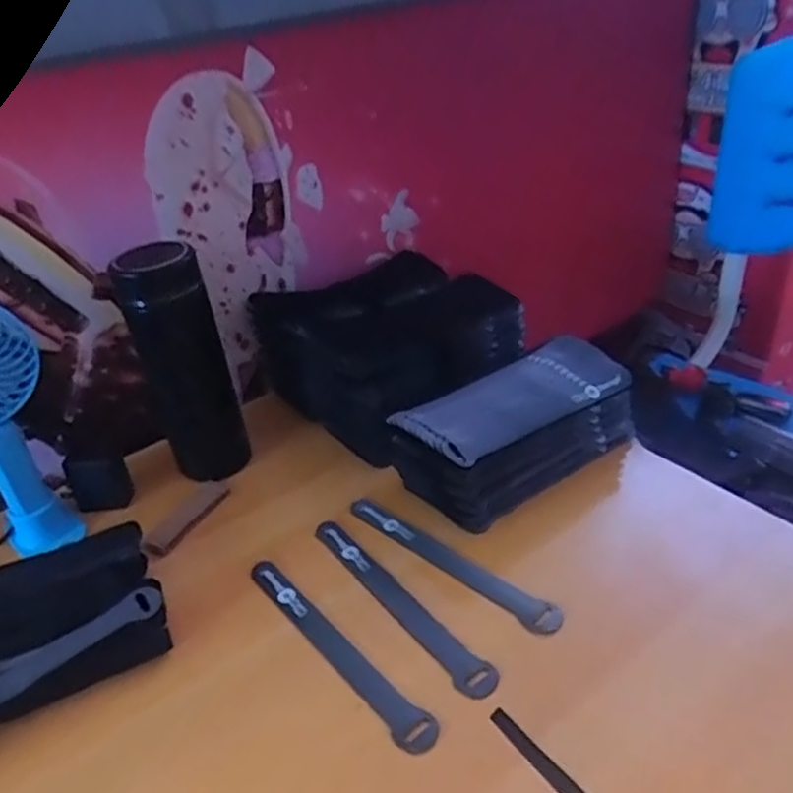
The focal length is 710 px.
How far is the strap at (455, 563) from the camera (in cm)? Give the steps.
Opposite edges: (351, 510), (560, 628)
Physical size ≈ 17.9 cm
Size in pixels = √((560 - 351)² + (628 - 510)²) = 240 px
Depth = focal length · physical size / size in pixels = 710 · 17.9 / 240 = 53.0 cm
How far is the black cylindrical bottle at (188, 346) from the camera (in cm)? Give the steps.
Opposite edges: (147, 243), (217, 481)
Physical size ≈ 21.8 cm
Size in pixels = √((217 - 147)² + (481 - 243)²) = 248 px
Depth = focal length · physical size / size in pixels = 710 · 21.8 / 248 = 62.4 cm
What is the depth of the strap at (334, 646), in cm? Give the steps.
Opposite edges: (251, 572), (432, 746)
Physical size ≈ 16.8 cm
Size in pixels = √((432 - 251)² + (746 - 572)²) = 251 px
Depth = focal length · physical size / size in pixels = 710 · 16.8 / 251 = 47.5 cm
